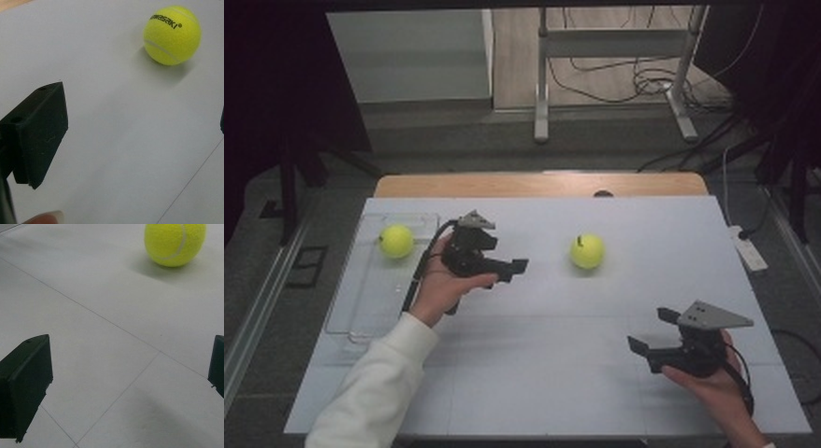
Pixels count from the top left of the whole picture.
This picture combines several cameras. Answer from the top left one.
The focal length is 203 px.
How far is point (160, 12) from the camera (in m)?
0.223
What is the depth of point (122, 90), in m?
0.231
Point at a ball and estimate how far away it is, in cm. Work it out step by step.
Pixel: (173, 34)
Opposite edges: (143, 35), (201, 35)
Size in pixels = 201 - 143 = 58 px
Physical size ≈ 6.5 cm
Distance from the camera = focal length * physical size / size in pixels = 203 * 6.5 / 58 = 22.8 cm
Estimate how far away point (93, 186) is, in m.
0.177
